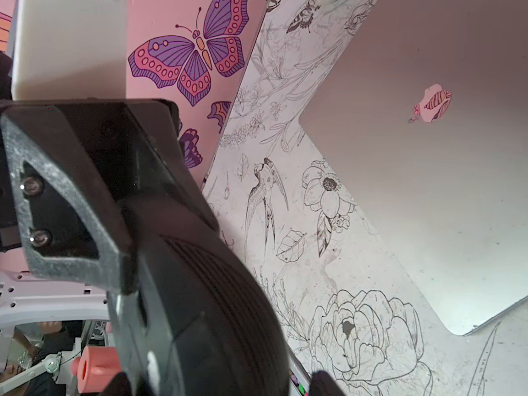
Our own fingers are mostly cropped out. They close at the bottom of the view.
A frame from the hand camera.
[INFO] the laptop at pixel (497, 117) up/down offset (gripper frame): up: 1.2 inches
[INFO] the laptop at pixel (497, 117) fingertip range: 11.7 inches
